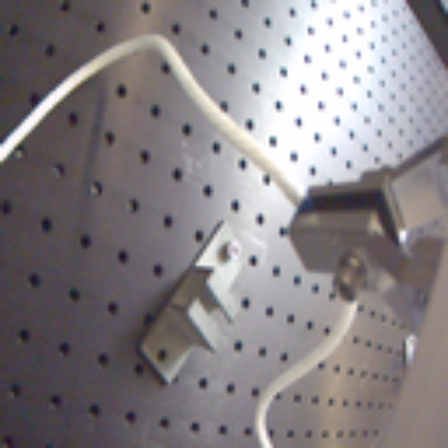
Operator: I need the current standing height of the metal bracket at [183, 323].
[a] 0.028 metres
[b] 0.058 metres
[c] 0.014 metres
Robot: a
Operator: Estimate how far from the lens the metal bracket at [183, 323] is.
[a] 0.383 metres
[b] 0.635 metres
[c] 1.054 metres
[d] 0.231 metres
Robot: d
